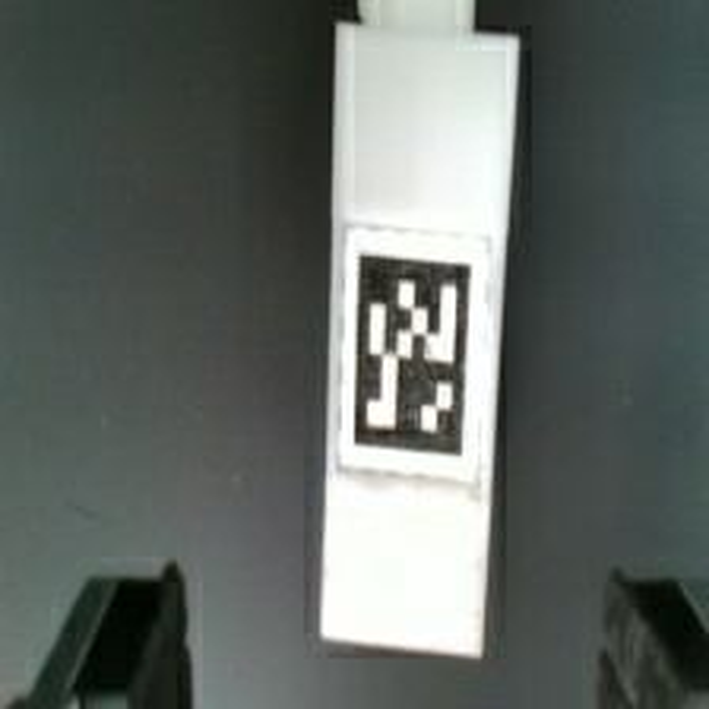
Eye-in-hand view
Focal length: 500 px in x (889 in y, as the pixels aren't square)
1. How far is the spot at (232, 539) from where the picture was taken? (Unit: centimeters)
It's roughly 12.8 cm from the lens.
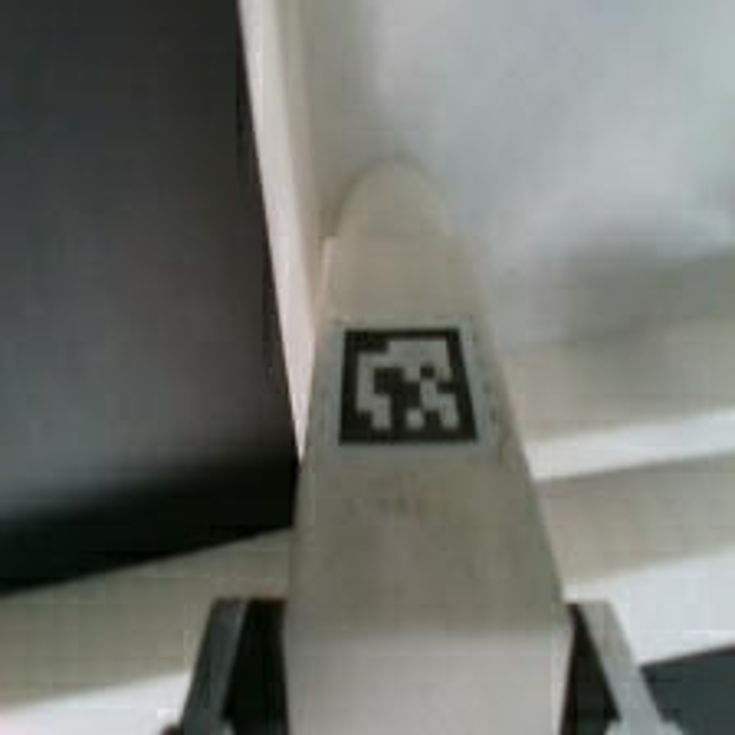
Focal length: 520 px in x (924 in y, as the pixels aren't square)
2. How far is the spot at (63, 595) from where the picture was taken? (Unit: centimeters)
It's roughly 17.4 cm from the lens.
